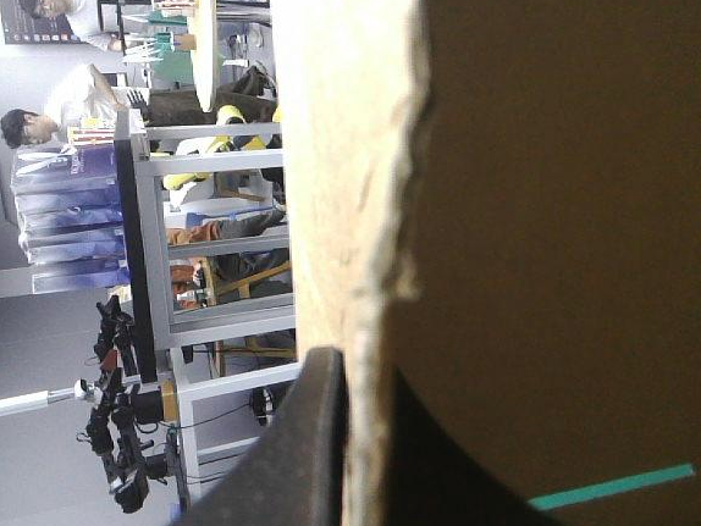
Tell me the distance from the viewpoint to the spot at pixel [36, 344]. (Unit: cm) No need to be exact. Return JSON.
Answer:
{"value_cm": 414}
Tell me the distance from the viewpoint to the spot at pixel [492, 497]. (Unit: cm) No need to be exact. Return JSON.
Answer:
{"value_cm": 7}
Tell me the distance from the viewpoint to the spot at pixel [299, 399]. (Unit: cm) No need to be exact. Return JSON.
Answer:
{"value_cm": 9}
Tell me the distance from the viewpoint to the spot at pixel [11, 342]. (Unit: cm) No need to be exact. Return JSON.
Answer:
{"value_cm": 418}
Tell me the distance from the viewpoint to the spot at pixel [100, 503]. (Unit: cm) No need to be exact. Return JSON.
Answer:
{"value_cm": 308}
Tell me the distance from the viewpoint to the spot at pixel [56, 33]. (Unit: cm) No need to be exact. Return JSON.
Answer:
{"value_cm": 439}
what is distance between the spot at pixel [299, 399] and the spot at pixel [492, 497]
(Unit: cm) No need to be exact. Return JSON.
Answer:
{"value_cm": 3}
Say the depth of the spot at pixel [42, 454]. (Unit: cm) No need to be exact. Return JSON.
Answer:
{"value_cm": 332}
